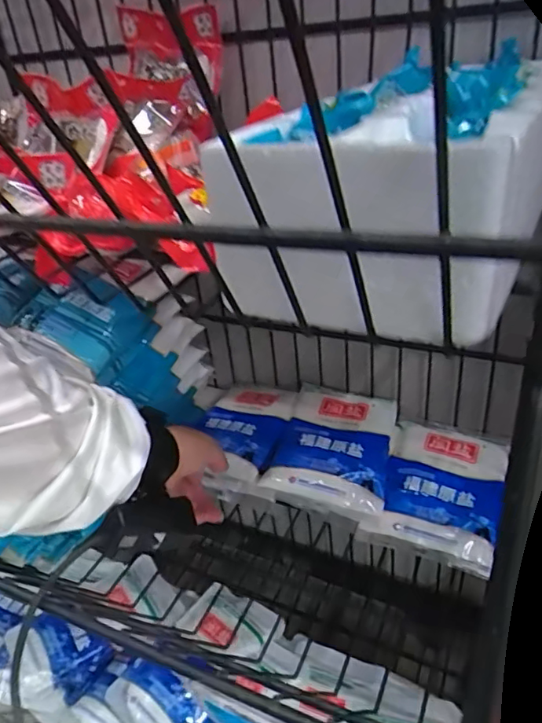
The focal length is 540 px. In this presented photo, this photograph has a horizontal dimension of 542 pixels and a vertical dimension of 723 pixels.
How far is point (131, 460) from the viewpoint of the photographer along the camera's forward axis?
13.96 inches

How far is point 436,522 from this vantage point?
1.593ft

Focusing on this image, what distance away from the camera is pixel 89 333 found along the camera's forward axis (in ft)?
1.59

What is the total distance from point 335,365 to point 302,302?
404 mm

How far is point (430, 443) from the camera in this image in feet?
1.80

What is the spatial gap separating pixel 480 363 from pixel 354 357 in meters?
0.13

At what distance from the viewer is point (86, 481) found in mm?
333

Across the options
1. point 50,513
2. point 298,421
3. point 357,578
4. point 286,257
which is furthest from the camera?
point 357,578

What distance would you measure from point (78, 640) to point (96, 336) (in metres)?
0.34

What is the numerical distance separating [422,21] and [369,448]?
1.221 feet

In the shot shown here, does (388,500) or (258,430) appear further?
(258,430)

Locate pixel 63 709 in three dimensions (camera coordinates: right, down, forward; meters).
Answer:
(-0.214, 0.358, 0.556)

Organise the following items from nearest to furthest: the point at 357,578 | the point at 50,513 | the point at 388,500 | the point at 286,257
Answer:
1. the point at 286,257
2. the point at 50,513
3. the point at 388,500
4. the point at 357,578

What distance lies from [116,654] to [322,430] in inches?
13.20

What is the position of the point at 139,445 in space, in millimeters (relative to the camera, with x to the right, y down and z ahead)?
(-90, 58, 368)

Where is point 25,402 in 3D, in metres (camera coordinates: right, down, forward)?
(-0.133, 0.022, 0.293)

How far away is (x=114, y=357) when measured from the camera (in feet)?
1.62

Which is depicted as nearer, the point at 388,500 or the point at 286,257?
the point at 286,257

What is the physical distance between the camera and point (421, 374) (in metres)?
0.57

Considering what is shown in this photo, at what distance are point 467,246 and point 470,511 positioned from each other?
391 mm

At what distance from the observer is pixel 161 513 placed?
383mm

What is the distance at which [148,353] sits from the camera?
526 mm

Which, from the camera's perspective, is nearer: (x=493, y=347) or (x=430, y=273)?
(x=430, y=273)
